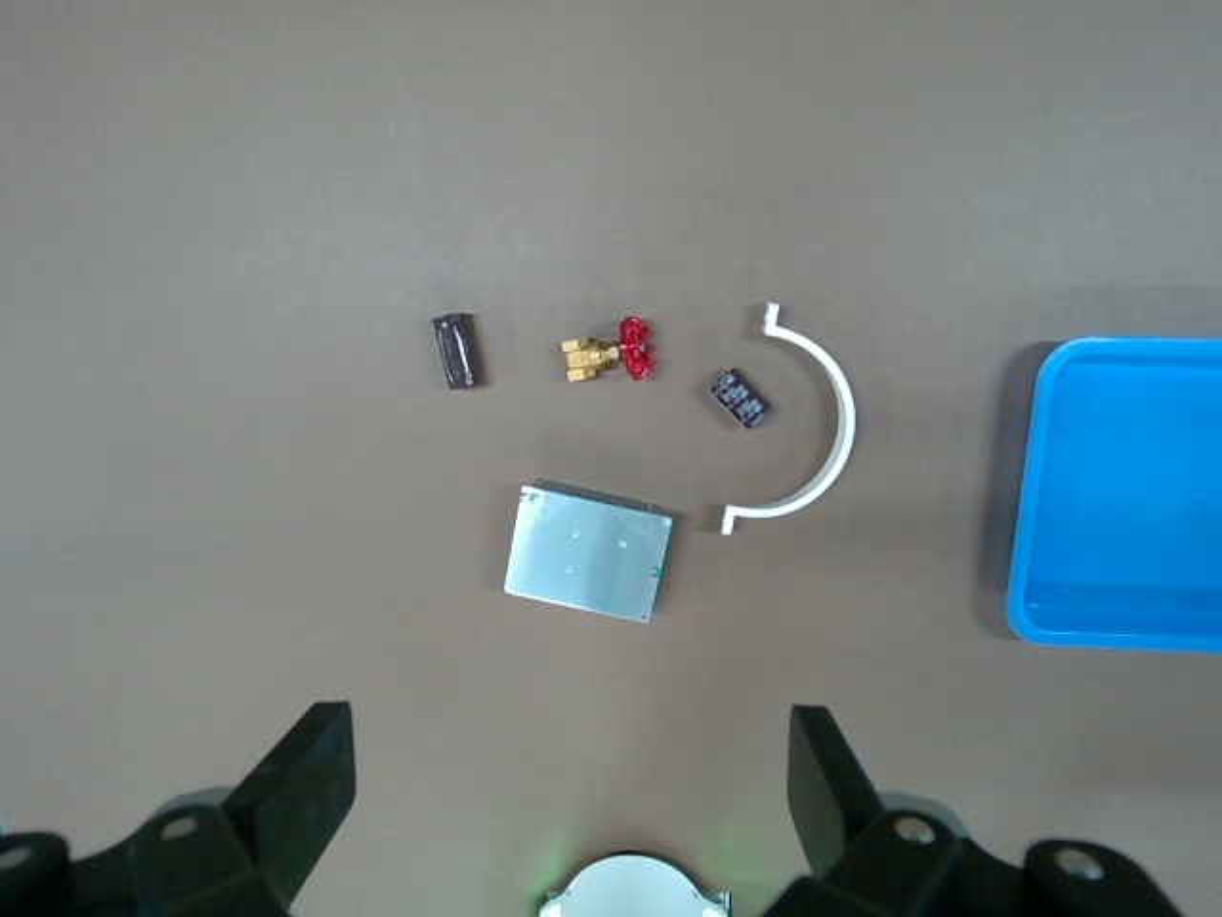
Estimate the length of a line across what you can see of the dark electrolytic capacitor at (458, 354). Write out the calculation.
True span ≈ 6.2 cm
Endpoints: (451, 313), (464, 387)
Span in pixels = √((464 - 451)² + (387 - 313)²) = 75 px
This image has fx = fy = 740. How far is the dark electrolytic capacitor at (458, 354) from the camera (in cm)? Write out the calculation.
Depth = focal length · true span / span in pixels = 740 · 6.2 / 75 = 61.2 cm
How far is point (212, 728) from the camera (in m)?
0.73
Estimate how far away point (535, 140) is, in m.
0.61
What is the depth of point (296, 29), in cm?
60.0
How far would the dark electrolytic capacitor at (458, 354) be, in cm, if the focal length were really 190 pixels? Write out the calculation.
Depth = focal length · true span / span in pixels = 190 · 6.2 / 75 = 15.7 cm
